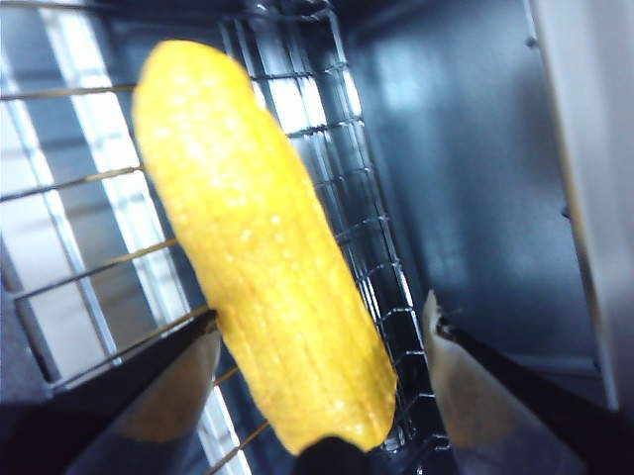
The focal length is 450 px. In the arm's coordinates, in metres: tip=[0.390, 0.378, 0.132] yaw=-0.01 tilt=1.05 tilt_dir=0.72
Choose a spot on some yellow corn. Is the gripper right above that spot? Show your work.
Yellow corn: pixel (234, 185)
Spot straight below the gripper: (324, 322)
Error right in the image ≈ -0.034 m
Error up in the image ≈ 0.035 m
Image right, in the arm's axes = (cos(yaw), sin(yaw)) = (cos(-0.01), sin(-0.01)) = (1.000, -0.010)
Image up, in the arm's axes = (-sin(yaw), cos(yaw)) = (0.010, 1.000)
Move = error right × image right + error up × image up = -0.034 × (1.000, -0.010) + 0.035 × (0.010, 1.000) = (-0.034, 0.035) m
Target = tip + move = (0.390, 0.378) + (-0.034, 0.035) = (0.356, 0.413) m
Length of the move = √((-0.034)² + 0.035²) = 0.049 m
Lined up (within 0.02 m)? 0.049 ≥ 0.02, so no
